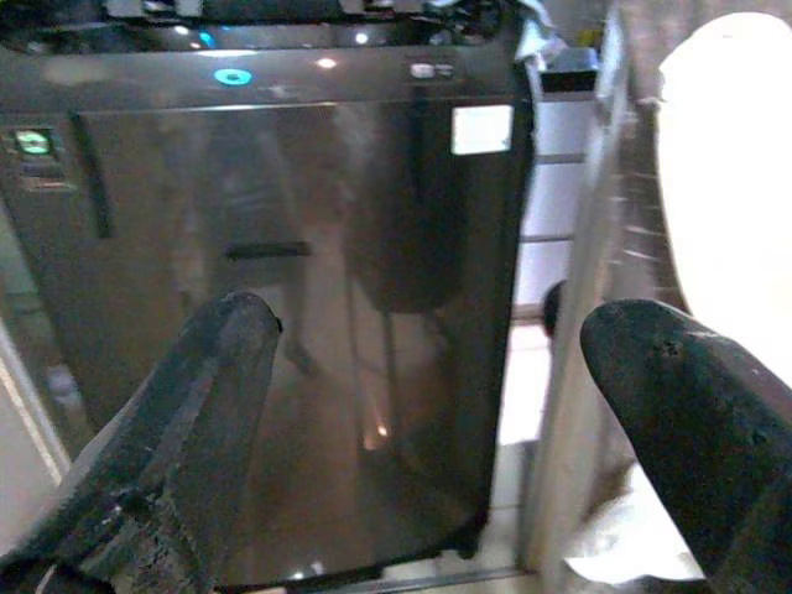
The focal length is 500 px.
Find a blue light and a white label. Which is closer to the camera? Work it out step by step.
Blue light: pixel (232, 77), depth ≈ 45.5 cm
White label: pixel (483, 129), depth ≈ 50.8 cm
Compare the depths: 45.5 < 50.8
Closer to the camera: blue light
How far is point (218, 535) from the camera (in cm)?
7.0
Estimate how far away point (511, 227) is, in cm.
56.5
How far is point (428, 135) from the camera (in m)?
0.503
